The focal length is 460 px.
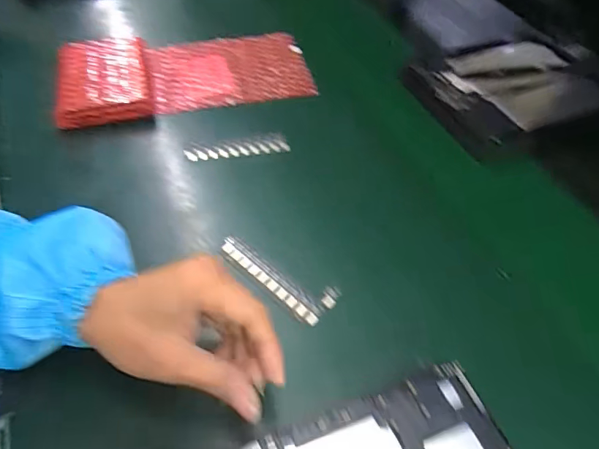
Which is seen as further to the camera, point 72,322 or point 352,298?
point 352,298

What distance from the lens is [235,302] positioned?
247mm

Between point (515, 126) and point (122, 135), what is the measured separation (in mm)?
390

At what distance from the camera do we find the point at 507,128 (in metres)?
0.46

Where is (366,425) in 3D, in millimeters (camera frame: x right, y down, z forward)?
(40, 121, 280)

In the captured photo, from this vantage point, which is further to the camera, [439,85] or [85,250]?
[439,85]

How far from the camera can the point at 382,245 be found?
0.62 metres

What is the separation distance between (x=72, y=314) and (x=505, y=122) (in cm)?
41.3

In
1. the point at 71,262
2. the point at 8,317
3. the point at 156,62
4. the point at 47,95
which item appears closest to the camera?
the point at 8,317

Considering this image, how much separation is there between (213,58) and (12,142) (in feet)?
0.78

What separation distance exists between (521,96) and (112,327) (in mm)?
471

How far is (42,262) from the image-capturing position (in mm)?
257

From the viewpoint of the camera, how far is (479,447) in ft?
0.91

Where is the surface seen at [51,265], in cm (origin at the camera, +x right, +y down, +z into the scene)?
(-14.6, 2.4, 25.9)

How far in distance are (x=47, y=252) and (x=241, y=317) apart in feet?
0.41

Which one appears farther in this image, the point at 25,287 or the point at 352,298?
the point at 352,298

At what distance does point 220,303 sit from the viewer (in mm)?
245

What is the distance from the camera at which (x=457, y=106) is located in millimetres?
483

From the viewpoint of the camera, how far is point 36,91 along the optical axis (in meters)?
0.60

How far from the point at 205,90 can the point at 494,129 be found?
300mm

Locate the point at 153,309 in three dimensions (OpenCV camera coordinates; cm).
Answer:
(-8.0, 4.6, 24.4)

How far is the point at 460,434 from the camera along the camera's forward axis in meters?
0.28

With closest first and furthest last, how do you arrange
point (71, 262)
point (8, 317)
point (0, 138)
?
point (8, 317), point (71, 262), point (0, 138)
